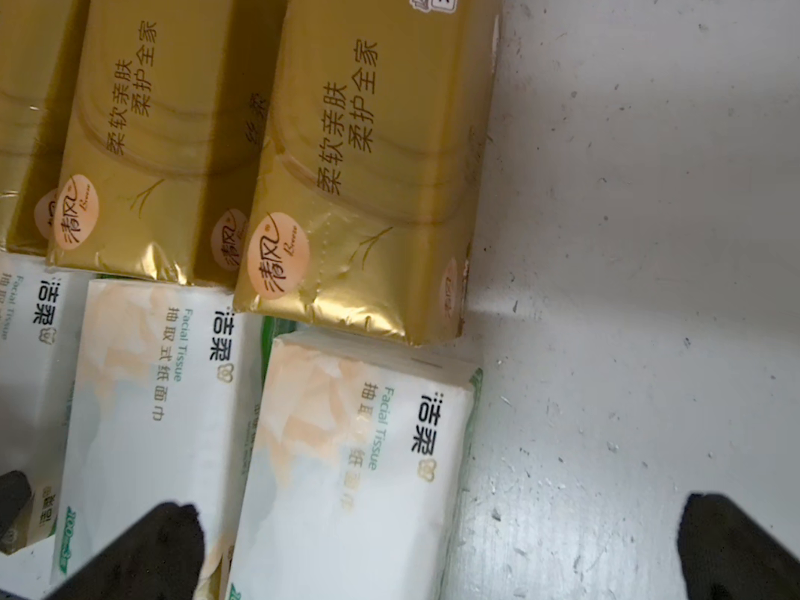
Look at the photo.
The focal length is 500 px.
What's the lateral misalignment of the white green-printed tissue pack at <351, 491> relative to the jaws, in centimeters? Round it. Left 3 cm
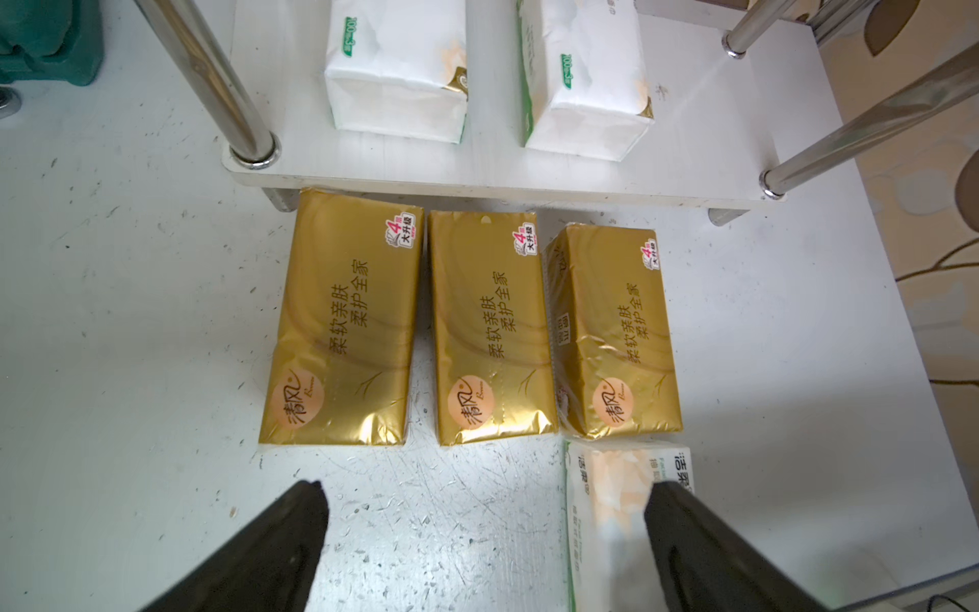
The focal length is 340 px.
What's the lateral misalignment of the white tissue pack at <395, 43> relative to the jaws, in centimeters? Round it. Left 6 cm
